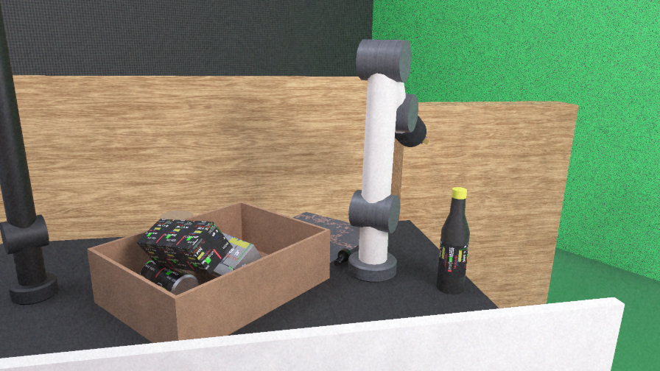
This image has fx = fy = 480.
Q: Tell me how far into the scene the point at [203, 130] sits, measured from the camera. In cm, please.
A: Close to 160.4 cm.
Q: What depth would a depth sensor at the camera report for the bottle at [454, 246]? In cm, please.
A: It's about 102.0 cm away.
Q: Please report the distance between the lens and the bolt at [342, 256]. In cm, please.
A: The depth is 117.8 cm.
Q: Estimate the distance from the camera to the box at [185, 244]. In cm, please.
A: Approximately 87.1 cm.
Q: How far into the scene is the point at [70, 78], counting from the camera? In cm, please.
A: Roughly 148.1 cm.
